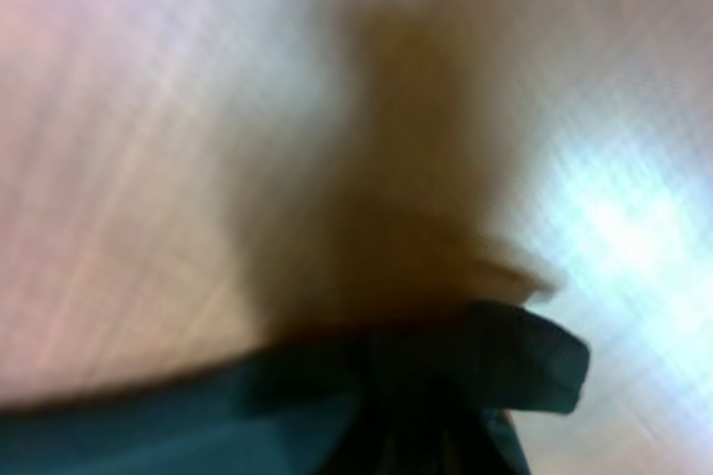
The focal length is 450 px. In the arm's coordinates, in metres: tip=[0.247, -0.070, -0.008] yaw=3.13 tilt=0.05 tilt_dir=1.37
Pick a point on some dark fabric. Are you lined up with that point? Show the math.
Dark fabric: pixel (370, 407)
Going straight down, the gripper lands at: (415, 386)
Gap right in the image ≈ -0.007 m
Gap up in the image ≈ 0.013 m, ignoring height (the point only appears below the landing spot because of the viewpoint)
Image right, in the arm's axes = (cos(yaw), sin(yaw)) = (cos(3.13), sin(3.13)) = (-1.000, 0.012)
Image up, in the arm's axes = (-sin(yaw), cos(yaw)) = (-0.012, -1.000)
Move = gap right * image right + gap up * image up = -0.007 * (-1.000, 0.012) + 0.013 * (-0.012, -1.000) = (0.007, -0.013) m
New position = tip + move = (0.247, -0.070) + (0.007, -0.013) = (0.254, -0.083) m
Length of the move = sqrt(0.007^2 + (-0.013)^2) = 0.015 m
Lined up (within 0.02 m)? 0.015 < 0.02, so yes
